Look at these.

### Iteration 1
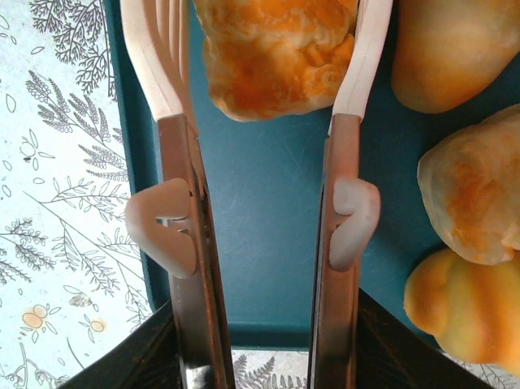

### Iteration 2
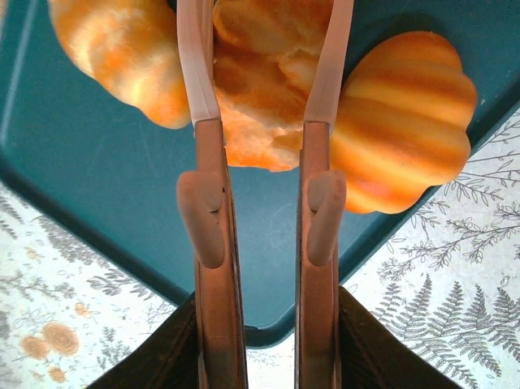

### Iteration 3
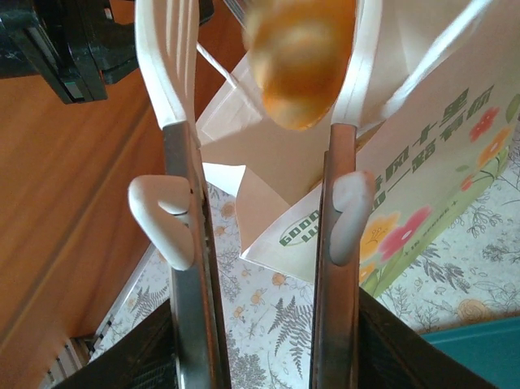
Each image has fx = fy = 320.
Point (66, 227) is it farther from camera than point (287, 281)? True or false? True.
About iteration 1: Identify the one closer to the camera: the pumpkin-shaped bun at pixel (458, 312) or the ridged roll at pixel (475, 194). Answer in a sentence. Between the pumpkin-shaped bun at pixel (458, 312) and the ridged roll at pixel (475, 194), the one more in the foreground is the ridged roll.
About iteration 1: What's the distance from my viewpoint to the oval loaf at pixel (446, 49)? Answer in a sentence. From the lens, the oval loaf at pixel (446, 49) is about 0.113 m away.
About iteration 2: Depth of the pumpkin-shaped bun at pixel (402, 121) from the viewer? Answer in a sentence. From where the picture was taken, the pumpkin-shaped bun at pixel (402, 121) is about 0.132 m away.
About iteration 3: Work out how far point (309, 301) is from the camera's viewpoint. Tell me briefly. Point (309, 301) has a depth from the camera of 0.404 m.
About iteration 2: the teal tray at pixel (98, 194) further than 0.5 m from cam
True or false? False.
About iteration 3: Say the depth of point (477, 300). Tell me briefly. Point (477, 300) has a depth from the camera of 0.314 m.
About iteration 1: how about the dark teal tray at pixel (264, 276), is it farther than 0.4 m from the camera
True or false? False.
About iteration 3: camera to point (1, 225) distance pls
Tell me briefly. The distance between the lens and point (1, 225) is 0.459 m.
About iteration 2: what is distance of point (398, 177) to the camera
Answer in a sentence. From the look of it, point (398, 177) is 0.140 m from the camera.
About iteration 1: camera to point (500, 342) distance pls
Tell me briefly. The depth of point (500, 342) is 0.137 m.
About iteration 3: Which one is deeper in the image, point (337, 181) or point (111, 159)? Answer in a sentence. Of point (111, 159) and point (337, 181), the one sitting further away is point (111, 159).
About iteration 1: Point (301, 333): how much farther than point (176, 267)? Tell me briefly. Relative to point (176, 267), point (301, 333) is further back by 0.117 m.
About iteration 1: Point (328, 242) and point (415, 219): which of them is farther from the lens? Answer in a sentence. Comparing point (328, 242) with point (415, 219), the object at greater depth is point (415, 219).
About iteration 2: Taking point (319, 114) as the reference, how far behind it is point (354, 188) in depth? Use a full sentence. The depth of point (354, 188) minus the depth of point (319, 114) comes out to 0.060 m.
